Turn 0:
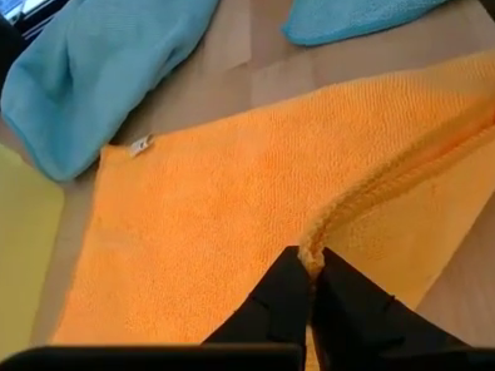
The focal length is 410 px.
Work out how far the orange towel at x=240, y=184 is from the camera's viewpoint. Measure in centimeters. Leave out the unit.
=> 25.6
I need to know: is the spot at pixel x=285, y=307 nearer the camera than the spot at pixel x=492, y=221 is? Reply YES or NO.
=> YES.
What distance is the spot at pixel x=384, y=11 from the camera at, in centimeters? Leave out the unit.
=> 25.4
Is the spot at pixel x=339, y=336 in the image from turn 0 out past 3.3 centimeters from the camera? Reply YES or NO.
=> YES.
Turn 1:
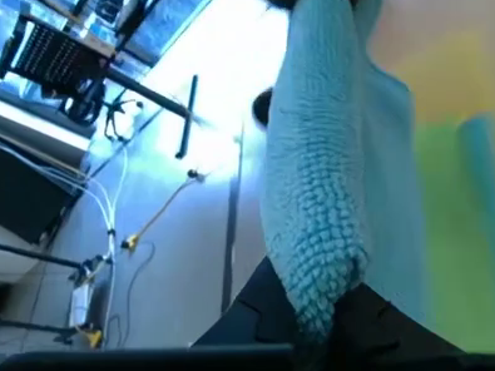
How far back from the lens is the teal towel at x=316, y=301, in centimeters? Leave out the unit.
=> 7.5
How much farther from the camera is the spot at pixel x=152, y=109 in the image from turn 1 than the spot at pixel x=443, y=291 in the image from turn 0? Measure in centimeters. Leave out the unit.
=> 373.0
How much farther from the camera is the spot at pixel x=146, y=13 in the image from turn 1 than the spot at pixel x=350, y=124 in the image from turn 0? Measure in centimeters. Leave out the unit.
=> 169.3
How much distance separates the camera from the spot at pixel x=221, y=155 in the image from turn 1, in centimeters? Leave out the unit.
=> 256.9
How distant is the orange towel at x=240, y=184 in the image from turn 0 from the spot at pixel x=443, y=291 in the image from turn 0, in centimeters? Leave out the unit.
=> 13.3
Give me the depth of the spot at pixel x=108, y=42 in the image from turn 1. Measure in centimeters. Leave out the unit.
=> 208.2
